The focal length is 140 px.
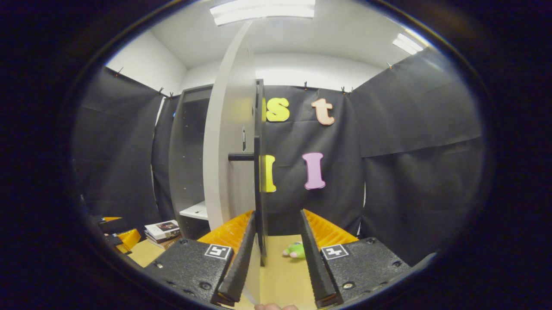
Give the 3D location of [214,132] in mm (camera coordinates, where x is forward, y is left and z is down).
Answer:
(123, 61, -28)

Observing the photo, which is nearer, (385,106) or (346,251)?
(346,251)

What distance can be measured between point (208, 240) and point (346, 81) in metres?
1.708

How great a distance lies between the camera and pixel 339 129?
1.026 meters

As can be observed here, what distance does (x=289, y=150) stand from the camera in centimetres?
101.2

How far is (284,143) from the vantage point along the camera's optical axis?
3.345 feet

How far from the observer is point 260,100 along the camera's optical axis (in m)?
0.494

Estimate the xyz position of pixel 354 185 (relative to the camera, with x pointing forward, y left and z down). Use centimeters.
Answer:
(94.1, -60.9, 24.5)

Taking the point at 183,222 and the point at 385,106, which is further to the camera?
the point at 385,106

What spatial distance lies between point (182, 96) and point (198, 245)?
0.695m

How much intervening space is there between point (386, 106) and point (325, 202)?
0.930 meters

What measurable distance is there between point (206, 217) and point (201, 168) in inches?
12.52

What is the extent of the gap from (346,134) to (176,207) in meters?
1.234

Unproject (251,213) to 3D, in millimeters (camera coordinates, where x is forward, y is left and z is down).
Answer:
(147, 29, 73)

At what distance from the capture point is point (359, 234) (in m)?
0.864

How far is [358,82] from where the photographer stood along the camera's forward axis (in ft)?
3.819

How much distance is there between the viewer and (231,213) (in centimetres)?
14.9

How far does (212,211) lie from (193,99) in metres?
0.631

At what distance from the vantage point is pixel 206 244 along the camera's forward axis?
6.5 centimetres

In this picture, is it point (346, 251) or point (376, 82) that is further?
point (376, 82)

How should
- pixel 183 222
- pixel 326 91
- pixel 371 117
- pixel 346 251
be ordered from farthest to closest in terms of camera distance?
pixel 326 91 > pixel 371 117 > pixel 183 222 > pixel 346 251

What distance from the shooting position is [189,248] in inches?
2.20

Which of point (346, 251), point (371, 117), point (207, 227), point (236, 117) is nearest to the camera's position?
point (346, 251)
